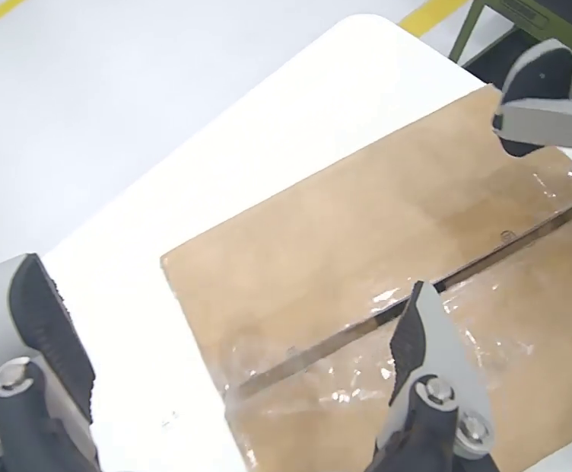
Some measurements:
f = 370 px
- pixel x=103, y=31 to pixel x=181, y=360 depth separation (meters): 1.05
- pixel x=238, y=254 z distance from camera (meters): 0.28
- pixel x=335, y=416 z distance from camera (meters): 0.23
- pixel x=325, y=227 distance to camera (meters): 0.28
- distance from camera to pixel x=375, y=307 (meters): 0.25
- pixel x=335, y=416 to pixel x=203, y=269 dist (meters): 0.14
